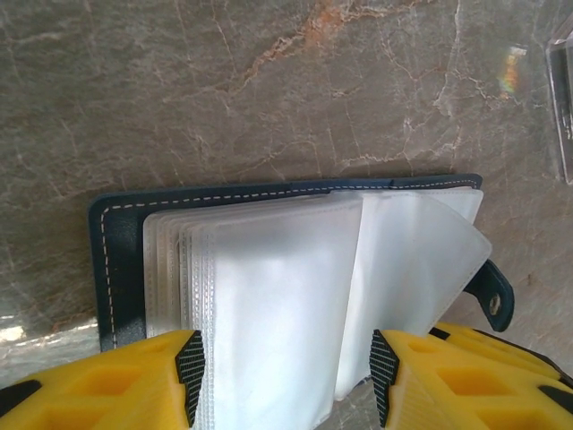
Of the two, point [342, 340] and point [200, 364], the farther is point [342, 340].
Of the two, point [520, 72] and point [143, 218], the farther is point [520, 72].
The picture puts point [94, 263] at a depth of 0.09 m.
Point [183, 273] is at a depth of 0.09 m.
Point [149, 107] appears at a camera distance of 0.09 m.
